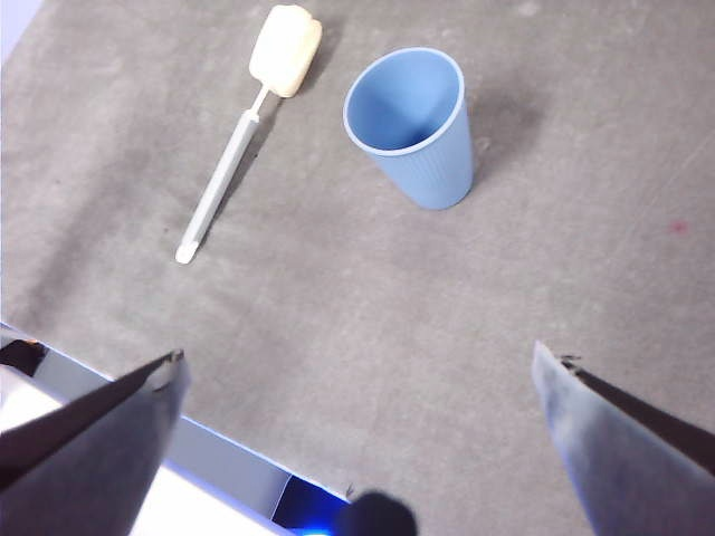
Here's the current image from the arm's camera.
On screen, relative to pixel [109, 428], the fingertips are higher.
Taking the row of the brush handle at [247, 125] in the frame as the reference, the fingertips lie below it.
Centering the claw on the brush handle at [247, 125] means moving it 12 cm left and 2 cm up.
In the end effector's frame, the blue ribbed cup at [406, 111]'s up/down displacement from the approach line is 4 cm up.
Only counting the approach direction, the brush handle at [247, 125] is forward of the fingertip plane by 40 cm.
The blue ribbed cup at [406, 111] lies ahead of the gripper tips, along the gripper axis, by 29 cm.
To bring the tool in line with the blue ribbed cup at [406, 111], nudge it right.
